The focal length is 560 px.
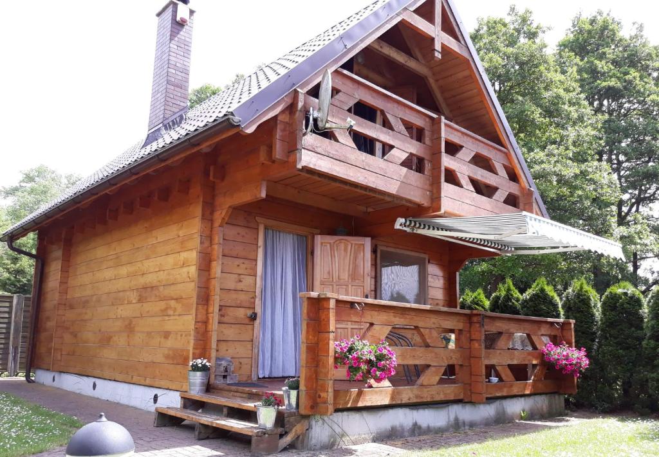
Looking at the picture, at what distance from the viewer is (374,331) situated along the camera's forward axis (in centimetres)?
592

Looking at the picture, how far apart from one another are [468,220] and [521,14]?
57.6ft

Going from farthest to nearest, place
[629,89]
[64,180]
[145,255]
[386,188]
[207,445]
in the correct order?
[64,180], [629,89], [145,255], [386,188], [207,445]

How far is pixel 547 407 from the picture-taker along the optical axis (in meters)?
8.48

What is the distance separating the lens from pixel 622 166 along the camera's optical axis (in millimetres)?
25000

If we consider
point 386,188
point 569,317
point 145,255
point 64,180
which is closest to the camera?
point 386,188

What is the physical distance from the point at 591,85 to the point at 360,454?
23.7m

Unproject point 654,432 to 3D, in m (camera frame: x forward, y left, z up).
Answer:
(7.05, -4.08, -2.56)

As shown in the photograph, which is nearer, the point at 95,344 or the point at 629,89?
the point at 95,344

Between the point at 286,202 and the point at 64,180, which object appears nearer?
the point at 286,202

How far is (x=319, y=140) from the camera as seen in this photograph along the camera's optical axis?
6.30 m

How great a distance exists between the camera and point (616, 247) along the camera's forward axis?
8.21 metres

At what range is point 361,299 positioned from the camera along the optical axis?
573cm

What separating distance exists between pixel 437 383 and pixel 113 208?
5.79 metres

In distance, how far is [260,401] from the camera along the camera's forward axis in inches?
228

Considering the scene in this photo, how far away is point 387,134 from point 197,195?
8.61ft

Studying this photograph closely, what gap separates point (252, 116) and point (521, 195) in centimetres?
554

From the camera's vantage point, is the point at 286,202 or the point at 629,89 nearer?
the point at 286,202

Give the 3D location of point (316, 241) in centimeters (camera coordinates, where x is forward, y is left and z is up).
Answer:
(816, 18, -19)

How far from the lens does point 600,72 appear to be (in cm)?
2481

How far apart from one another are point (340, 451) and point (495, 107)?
6109mm

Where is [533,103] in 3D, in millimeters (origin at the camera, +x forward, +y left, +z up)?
(19781, -7171, 4418)

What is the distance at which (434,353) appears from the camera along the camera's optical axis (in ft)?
21.5
